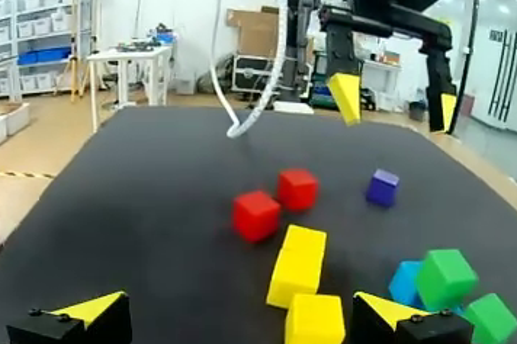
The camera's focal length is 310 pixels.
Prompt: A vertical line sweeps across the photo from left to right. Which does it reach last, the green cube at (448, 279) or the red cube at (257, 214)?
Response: the green cube

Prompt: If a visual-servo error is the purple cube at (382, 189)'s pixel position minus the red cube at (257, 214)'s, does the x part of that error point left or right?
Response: right

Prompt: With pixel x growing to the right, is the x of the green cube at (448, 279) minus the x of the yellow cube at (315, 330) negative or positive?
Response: positive

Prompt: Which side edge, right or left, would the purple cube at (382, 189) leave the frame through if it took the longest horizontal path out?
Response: left

